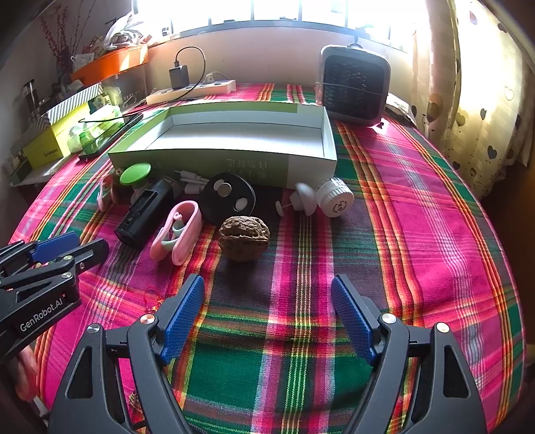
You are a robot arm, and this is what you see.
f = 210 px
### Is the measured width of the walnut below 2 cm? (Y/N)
N

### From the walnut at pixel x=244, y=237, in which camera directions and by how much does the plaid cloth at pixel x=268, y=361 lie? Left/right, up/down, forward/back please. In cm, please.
right: 1.3 cm / down: 6.5 cm / back: 2.4 cm

